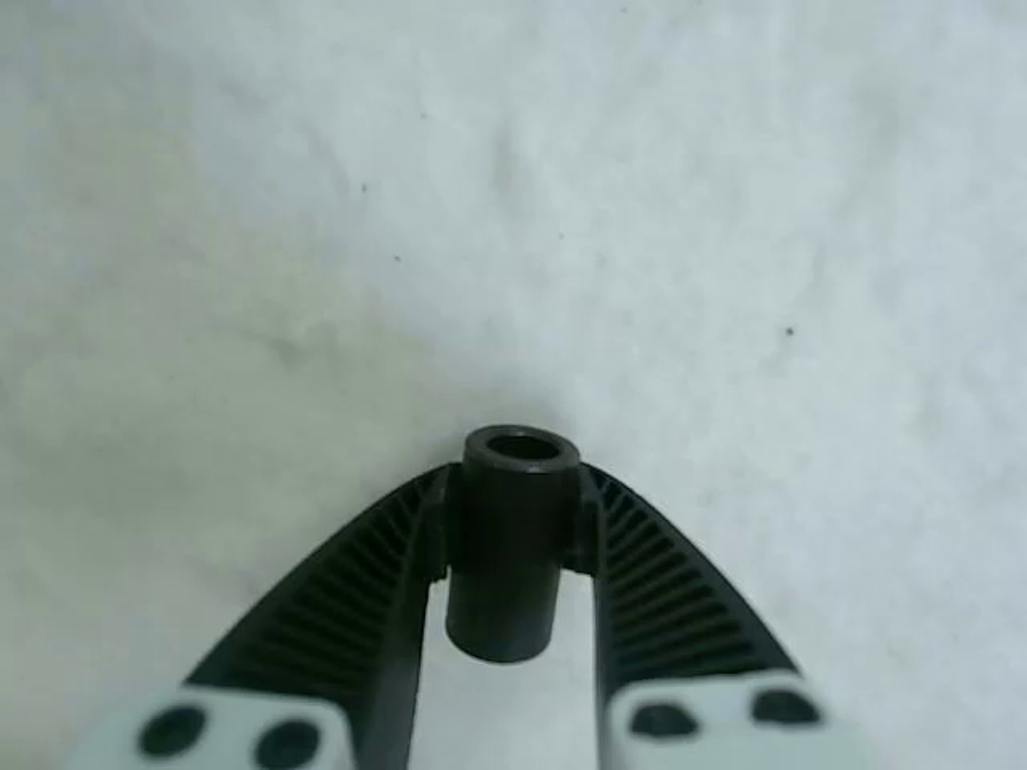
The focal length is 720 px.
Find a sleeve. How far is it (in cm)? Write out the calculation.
Pixel: (511, 579)
Edge pixels: (514, 663), (538, 430)
Size in pixels = sqrt((538 - 514)^2 + (663 - 430)^2) = 234 px
True size ≈ 3.9 cm
Distance = focal length * true size / size in pixels = 720 * 3.9 / 234 = 12.0 cm
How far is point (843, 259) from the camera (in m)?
0.120
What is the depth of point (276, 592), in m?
0.095
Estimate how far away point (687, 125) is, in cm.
11.4
